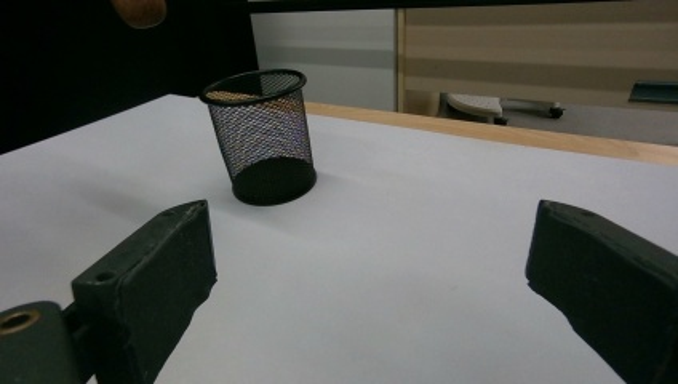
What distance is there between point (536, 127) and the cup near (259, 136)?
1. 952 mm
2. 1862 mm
2
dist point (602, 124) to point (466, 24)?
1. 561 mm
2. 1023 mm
2
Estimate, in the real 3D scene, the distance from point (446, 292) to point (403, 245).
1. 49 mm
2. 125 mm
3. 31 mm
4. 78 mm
1
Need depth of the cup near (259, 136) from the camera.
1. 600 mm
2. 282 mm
2
